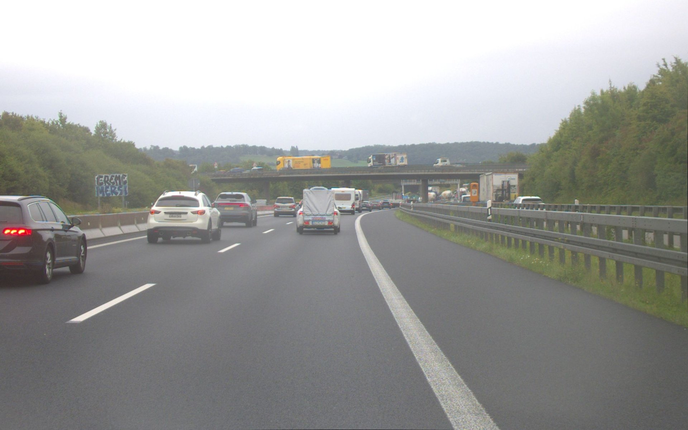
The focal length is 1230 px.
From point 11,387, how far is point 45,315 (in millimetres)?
5552

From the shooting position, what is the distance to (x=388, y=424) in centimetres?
815

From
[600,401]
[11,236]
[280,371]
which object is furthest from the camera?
[11,236]

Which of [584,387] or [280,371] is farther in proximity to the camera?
[280,371]

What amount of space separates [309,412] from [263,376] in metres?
1.61

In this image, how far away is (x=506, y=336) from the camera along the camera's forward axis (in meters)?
13.4

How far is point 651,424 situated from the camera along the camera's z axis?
27.0ft

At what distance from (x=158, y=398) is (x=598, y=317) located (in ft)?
25.4

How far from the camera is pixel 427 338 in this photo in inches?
515

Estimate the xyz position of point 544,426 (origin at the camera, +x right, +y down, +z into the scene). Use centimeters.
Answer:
(134, 142, 811)

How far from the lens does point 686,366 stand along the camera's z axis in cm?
1109

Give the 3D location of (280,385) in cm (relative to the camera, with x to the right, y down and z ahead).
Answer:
(-49, 140, 991)

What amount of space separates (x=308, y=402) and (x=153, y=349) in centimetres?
326

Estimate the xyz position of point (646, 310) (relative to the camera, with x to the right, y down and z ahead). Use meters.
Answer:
(4.18, 1.35, 16.83)

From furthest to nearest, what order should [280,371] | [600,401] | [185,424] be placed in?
[280,371]
[600,401]
[185,424]

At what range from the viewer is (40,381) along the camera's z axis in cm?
998

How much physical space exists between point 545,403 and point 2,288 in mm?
11893

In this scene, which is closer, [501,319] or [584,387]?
[584,387]

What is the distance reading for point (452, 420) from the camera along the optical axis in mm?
8365

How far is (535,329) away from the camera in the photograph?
1403 centimetres

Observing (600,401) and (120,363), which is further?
(120,363)

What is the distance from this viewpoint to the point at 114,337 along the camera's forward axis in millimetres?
12903

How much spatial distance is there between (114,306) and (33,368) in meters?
5.77
